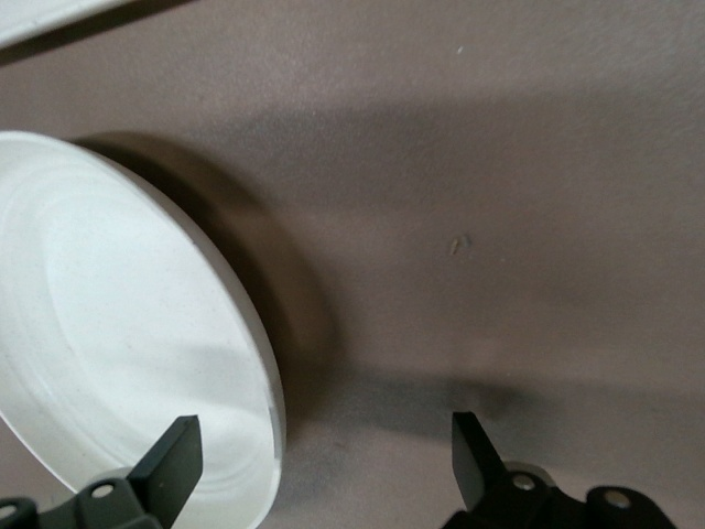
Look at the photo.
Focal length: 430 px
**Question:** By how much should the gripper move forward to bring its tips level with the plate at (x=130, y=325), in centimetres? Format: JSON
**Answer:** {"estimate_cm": 4.4}

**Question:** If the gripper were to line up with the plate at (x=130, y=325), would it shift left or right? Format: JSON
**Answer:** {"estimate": "left"}

